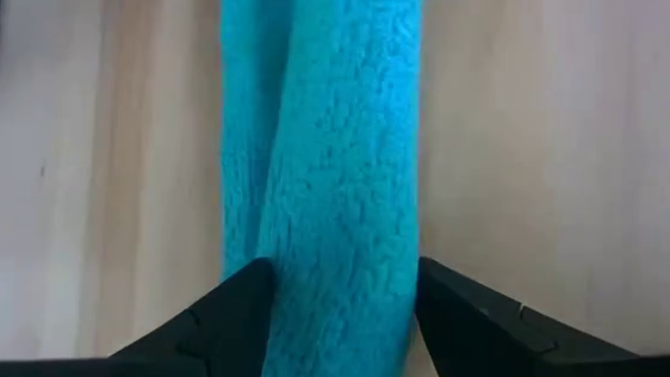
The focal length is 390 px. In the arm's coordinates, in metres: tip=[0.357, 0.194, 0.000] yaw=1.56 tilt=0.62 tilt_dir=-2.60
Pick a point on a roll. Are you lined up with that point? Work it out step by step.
Roll: at (335, 234)
Spot straight below the gripper: (353, 273)
Error right in the picture ≈ 0.000 m
Error up in the picture ≈ 0.010 m
Picture right, in the arm's axes = (cos(yaw), sin(yaw)) = (cos(1.56), sin(1.56)) = (0.011, 1.000)
Picture up, in the arm's axes = (-sin(yaw), cos(yaw)) = (-1.000, 0.011)
Move = error right * picture right + error up * picture up = 0.000 * (0.011, 1.000) + 0.010 * (-1.000, 0.011) = (-0.010, 0.000) m
New position = tip + move = (0.357, 0.194) + (-0.010, 0.000) = (0.347, 0.194) m
Distance to move = sqrt((-0.010)^2 + 0.000^2) = 0.010 m
Lined up (within 0.02 m)? 0.010 < 0.02, so yes
